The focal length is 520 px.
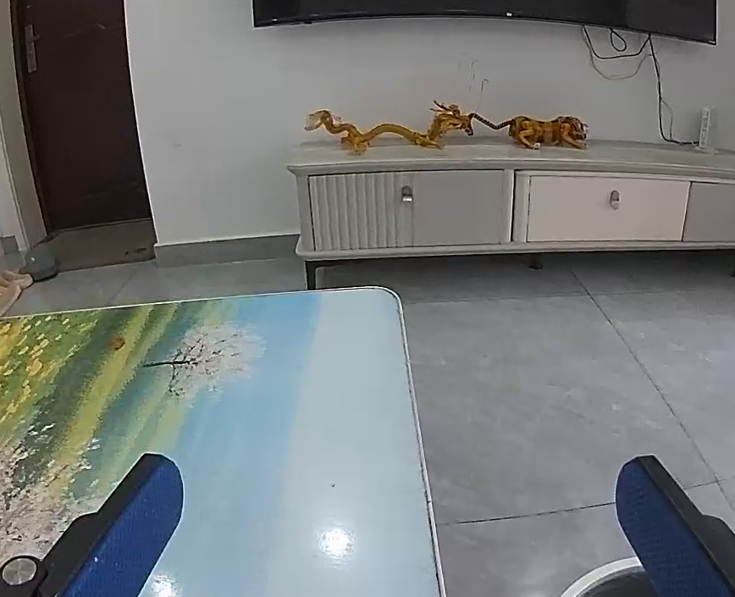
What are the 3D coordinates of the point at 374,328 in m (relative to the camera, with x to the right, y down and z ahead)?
(0.007, 0.029, 0.518)

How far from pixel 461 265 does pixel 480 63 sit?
2.241 ft

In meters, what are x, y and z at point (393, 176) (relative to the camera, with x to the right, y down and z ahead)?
(0.070, -0.342, 1.438)

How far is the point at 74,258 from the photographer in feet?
6.88

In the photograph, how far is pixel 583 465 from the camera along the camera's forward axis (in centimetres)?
91.3

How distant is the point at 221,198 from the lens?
1.79 m

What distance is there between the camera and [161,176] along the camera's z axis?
176.4 centimetres

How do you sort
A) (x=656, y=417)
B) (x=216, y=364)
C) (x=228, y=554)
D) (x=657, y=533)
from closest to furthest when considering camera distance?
(x=657, y=533)
(x=228, y=554)
(x=216, y=364)
(x=656, y=417)

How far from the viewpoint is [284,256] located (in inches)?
74.42

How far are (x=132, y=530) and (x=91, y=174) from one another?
2.74 m

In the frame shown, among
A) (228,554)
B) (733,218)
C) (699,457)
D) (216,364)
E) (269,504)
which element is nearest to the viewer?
(228,554)

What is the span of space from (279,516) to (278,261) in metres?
1.59

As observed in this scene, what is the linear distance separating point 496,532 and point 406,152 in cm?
107.8

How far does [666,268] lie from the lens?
1646mm

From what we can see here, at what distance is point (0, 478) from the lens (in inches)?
13.55

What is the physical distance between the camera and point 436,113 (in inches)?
63.67

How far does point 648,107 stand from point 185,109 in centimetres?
163.2

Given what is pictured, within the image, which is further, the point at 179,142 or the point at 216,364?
the point at 179,142

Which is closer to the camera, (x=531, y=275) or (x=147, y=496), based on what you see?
(x=147, y=496)

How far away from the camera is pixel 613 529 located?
2.516 ft

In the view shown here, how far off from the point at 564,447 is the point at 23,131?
2.78 meters

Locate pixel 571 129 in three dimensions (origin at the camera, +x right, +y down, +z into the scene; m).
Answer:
(0.641, -0.540, 1.505)

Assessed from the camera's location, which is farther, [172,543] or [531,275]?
[531,275]
